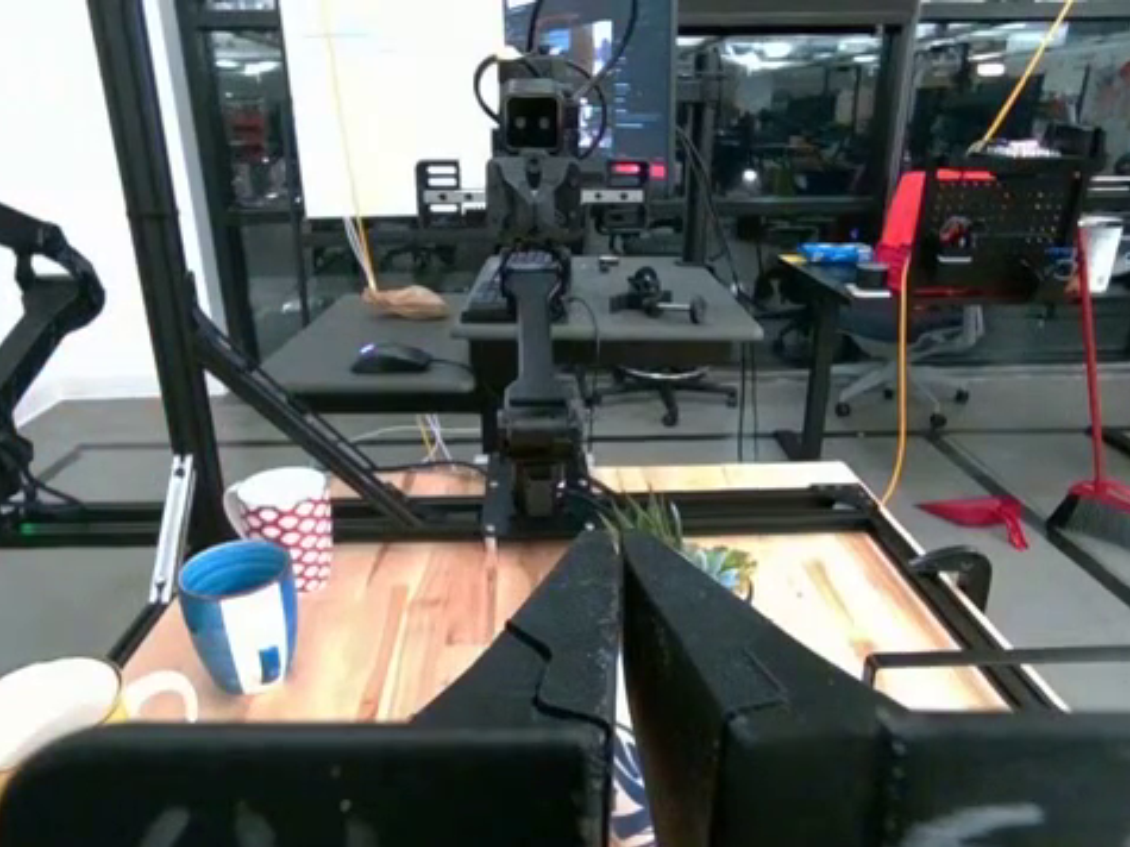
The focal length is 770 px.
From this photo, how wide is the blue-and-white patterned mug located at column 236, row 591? Around 8.0cm, I'd say.
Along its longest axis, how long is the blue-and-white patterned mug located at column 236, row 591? About 11.8cm, I think.
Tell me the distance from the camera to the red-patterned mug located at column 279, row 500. Roughly 71.1cm.
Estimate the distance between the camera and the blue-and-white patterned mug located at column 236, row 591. 62.3cm, roughly.
